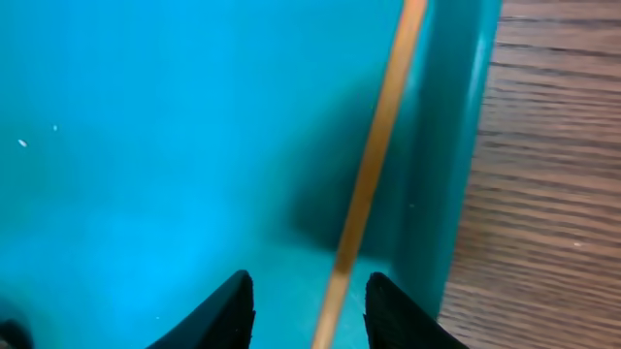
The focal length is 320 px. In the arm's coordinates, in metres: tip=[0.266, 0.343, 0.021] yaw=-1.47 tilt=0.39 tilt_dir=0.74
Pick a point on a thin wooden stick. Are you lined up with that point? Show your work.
Thin wooden stick: at (374, 165)
Where the gripper would land: (324, 256)
Gap right in the image ≈ 0.018 m
Gap up in the image ≈ 0.035 m
Image right, in the arm's axes = (cos(yaw), sin(yaw)) = (cos(-1.47), sin(-1.47)) = (0.101, -0.995)
Image up, in the arm's axes = (-sin(yaw), cos(yaw)) = (0.995, 0.101)
Move = gap right * image right + gap up * image up = 0.018 * (0.101, -0.995) + 0.035 * (0.995, 0.101) = (0.037, -0.014) m
New position = tip + move = (0.266, 0.343) + (0.037, -0.014) = (0.303, 0.329) m
Length of the move = sqrt(0.037^2 + (-0.014)^2) = 0.040 m
Lined up (within 0.02 m)? 0.040 >= 0.02, so no
